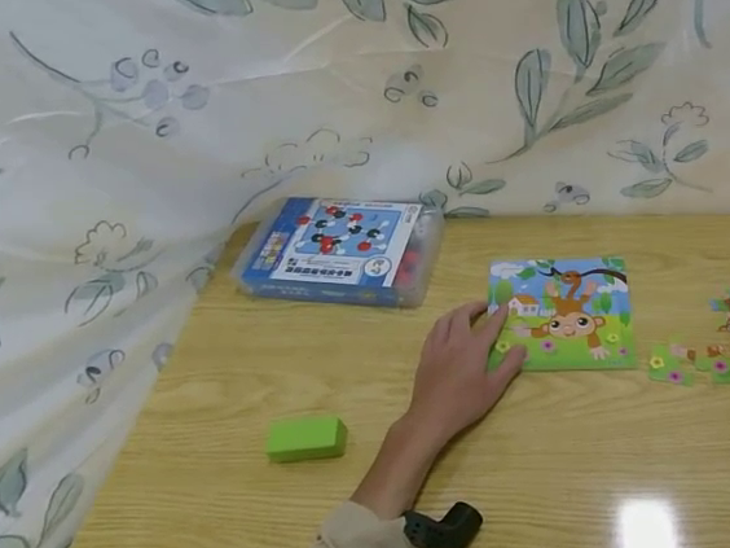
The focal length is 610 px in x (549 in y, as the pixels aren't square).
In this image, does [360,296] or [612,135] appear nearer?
[612,135]

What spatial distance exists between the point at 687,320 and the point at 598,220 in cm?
17.8

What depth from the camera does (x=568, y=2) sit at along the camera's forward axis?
46.2cm

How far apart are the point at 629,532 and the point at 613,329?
20.5cm

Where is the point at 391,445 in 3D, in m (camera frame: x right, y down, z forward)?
(0.023, 0.157, 0.531)

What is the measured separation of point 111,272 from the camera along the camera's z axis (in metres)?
0.61

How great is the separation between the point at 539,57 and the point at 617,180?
197 mm

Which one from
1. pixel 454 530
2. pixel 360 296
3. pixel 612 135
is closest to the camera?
pixel 454 530

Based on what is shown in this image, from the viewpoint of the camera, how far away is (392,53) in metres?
0.57

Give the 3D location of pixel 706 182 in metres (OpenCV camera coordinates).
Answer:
(0.372, -0.111, 0.602)

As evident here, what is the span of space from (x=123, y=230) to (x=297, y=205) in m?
0.22

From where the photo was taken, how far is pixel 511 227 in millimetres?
713

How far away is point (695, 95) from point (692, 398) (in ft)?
1.05

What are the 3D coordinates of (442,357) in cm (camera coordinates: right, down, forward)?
(7.1, 8.6, 57.6)

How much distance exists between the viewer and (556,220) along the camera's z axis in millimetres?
697

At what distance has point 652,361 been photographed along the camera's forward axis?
1.777 ft

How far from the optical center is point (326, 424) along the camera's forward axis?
1.864 feet

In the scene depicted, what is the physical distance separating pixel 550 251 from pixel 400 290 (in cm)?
17.7

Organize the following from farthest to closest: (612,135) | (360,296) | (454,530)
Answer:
1. (360,296)
2. (612,135)
3. (454,530)

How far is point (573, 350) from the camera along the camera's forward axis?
0.57m

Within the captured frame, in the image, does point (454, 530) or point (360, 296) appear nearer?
point (454, 530)

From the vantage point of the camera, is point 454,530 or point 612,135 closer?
point 454,530

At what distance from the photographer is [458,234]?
0.73m
